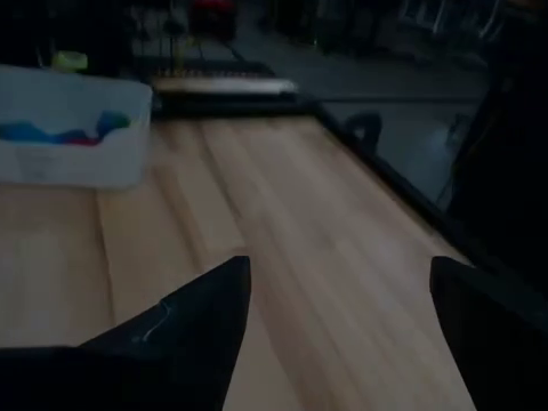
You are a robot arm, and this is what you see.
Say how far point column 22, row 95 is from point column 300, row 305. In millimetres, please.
422mm
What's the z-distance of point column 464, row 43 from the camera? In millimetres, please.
4162mm
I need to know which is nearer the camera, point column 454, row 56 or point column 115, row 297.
point column 115, row 297
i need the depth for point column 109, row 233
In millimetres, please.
393mm
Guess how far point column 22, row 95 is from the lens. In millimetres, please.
478mm
